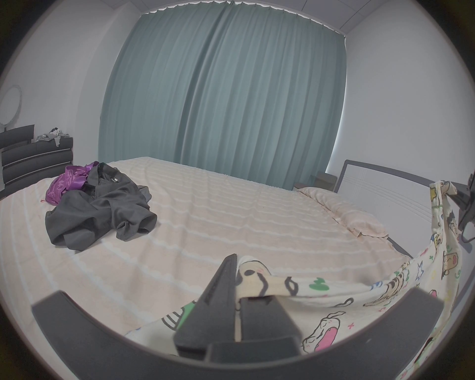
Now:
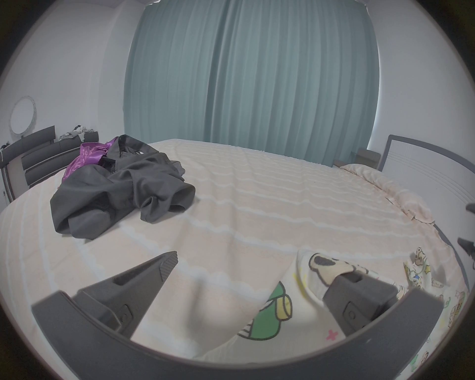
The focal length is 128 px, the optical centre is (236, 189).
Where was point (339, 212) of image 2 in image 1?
[275, 235]
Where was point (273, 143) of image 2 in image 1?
[238, 166]
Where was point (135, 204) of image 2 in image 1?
[112, 226]
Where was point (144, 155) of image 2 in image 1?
[118, 183]
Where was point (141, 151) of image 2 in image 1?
[115, 178]
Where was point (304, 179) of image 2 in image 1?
[254, 205]
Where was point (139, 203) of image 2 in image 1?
[115, 225]
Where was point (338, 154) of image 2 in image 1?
[298, 178]
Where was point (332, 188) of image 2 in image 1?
[278, 212]
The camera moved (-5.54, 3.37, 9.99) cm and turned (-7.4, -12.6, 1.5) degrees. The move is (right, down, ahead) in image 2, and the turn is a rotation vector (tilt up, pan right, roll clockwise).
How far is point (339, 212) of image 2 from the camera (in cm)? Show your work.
Same point in image 1: (275, 235)
Lens distortion: too large to triangulate
Estimated depth ≈ 28.1 cm
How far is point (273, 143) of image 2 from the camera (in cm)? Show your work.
Same point in image 1: (238, 166)
Lens distortion: small
Corrected for the turn = (238, 166) rotated by (7.4, 12.6, -1.5) degrees = (266, 147)
Disparity in x = 266 − 273 = -7 px, too small to triangulate
Estimated depth ≈ 120.8 cm
